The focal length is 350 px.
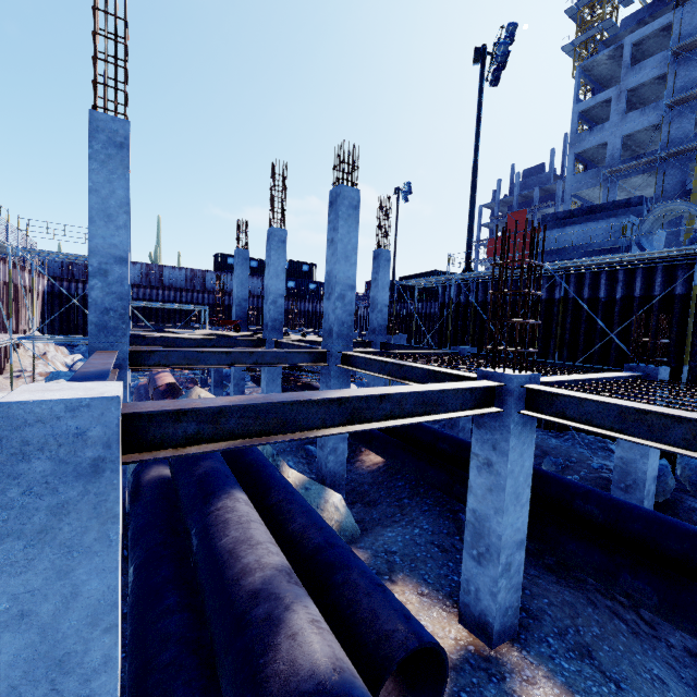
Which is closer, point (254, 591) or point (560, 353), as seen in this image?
point (254, 591)

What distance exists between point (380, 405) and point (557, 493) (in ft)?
15.9

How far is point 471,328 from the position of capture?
16.5m

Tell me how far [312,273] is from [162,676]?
4481 centimetres

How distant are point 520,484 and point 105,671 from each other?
4817 millimetres

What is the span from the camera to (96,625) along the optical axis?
2.36 meters

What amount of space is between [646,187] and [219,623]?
47054 mm

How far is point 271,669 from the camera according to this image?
2.66 m

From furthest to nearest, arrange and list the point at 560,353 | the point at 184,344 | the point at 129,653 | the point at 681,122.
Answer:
1. the point at 681,122
2. the point at 560,353
3. the point at 184,344
4. the point at 129,653

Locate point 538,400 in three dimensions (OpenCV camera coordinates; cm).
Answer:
(253, 69, 465)

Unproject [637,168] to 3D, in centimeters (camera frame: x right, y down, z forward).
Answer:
(2528, -1576, 3047)

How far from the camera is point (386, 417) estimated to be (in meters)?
3.89

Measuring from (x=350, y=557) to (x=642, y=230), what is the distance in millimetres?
13874

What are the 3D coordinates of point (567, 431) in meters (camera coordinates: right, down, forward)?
(8.17, 3.10, 12.98)

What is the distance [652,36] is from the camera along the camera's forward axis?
30.9m

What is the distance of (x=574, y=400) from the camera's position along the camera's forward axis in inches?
168

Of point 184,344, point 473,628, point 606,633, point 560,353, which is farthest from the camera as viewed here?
point 560,353

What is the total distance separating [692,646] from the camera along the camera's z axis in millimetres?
5816

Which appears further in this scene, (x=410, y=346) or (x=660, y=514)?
(x=410, y=346)

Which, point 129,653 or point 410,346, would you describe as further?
point 410,346

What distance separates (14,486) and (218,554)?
2490 mm

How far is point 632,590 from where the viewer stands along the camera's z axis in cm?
518

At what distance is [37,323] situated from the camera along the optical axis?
1008 inches
